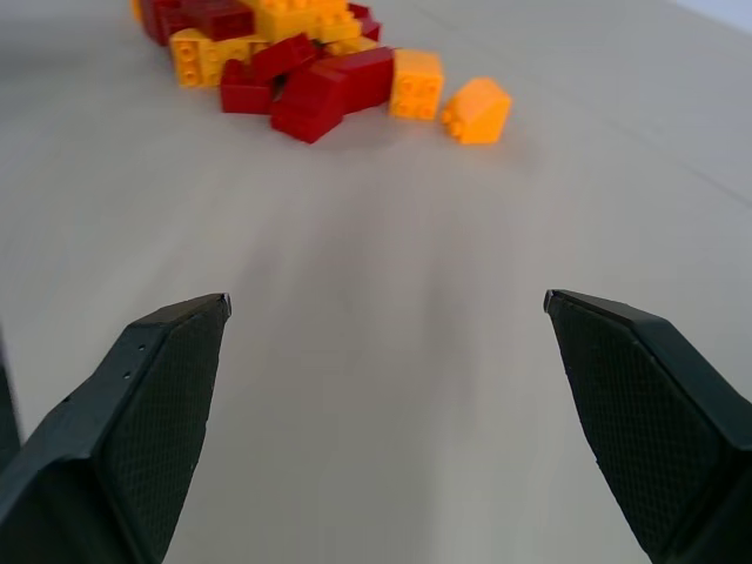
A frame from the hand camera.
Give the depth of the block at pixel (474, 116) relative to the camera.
About 27.4 centimetres.
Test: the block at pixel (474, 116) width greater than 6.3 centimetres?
No.
